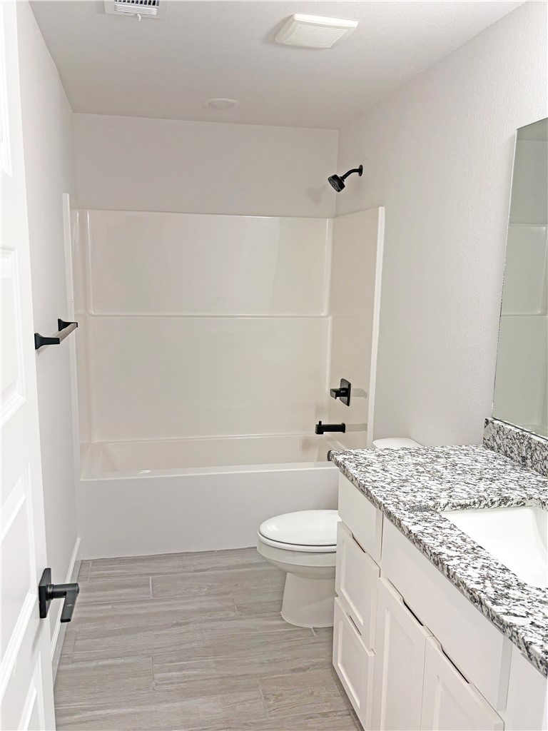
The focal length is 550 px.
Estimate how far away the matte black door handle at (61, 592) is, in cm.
98.9
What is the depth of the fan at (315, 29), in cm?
202.5
